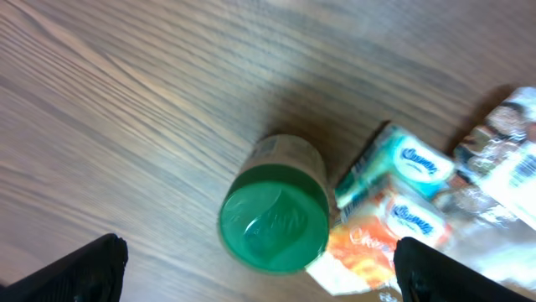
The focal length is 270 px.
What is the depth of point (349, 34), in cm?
18.7
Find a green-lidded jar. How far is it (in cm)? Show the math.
Pixel: (274, 212)
Opposite edges: (223, 204), (327, 204)
Apparent span = 327 − 223 = 104 px
Real span ≈ 6.0 cm
Depth = focal length × real span ÷ apparent span = 270 × 6.0 ÷ 104 = 15.6 cm
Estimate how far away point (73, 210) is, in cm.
29.5
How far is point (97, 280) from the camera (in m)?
0.08
